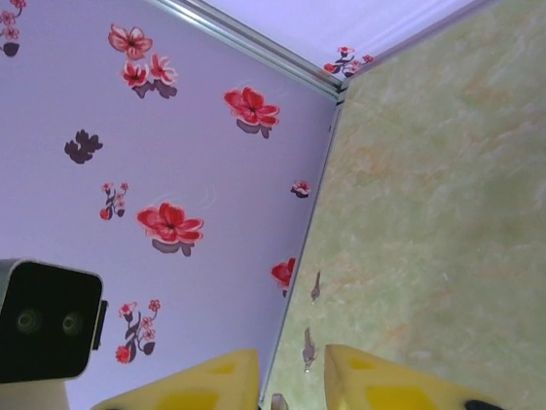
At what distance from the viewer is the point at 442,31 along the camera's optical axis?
0.540m

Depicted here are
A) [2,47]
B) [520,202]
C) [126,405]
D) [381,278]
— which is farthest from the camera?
[2,47]

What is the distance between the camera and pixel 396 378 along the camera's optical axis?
0.071 metres

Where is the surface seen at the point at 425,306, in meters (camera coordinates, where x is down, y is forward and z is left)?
(0.112, 0.411, -0.169)

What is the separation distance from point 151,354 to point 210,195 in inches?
11.85

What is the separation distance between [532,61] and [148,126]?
1.864 feet

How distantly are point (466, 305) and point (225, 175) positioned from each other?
19.13 inches

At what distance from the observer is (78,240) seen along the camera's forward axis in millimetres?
622

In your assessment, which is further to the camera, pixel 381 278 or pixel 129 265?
pixel 129 265

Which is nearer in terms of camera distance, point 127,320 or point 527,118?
point 527,118

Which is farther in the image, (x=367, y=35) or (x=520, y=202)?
(x=367, y=35)

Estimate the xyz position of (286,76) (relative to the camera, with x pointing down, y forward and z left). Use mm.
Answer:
(-265, 790, -29)

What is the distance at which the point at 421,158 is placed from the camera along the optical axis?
0.493 metres

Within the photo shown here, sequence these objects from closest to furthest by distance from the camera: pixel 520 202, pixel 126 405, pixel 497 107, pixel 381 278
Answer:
pixel 126 405, pixel 520 202, pixel 497 107, pixel 381 278

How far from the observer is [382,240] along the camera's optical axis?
50.7cm

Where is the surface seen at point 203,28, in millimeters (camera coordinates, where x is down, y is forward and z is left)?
(-328, 715, 128)

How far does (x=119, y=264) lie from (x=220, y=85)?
1.232ft

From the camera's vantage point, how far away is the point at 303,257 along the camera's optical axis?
678mm

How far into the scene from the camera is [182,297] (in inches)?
27.08

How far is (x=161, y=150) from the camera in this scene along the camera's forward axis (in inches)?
26.86

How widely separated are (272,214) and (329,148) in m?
0.175

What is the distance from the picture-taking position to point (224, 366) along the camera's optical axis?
3.16 inches

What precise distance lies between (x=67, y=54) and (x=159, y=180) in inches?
9.70
